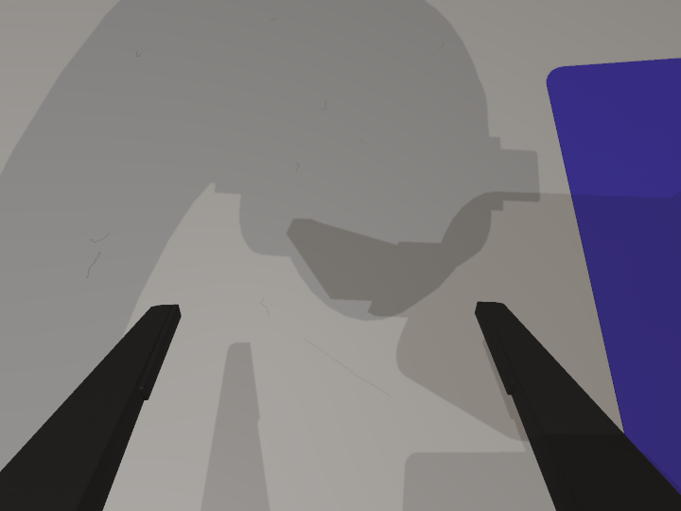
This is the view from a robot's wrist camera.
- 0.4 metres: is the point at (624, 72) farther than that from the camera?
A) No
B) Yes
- A
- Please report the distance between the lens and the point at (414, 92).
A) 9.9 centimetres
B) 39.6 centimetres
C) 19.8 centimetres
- C
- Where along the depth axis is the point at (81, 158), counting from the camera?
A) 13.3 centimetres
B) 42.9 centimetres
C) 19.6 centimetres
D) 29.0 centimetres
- C
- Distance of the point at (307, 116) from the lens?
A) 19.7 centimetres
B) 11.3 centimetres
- A
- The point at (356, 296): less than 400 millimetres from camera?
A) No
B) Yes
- B
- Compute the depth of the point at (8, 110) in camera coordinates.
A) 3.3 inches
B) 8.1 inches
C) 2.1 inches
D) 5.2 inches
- B
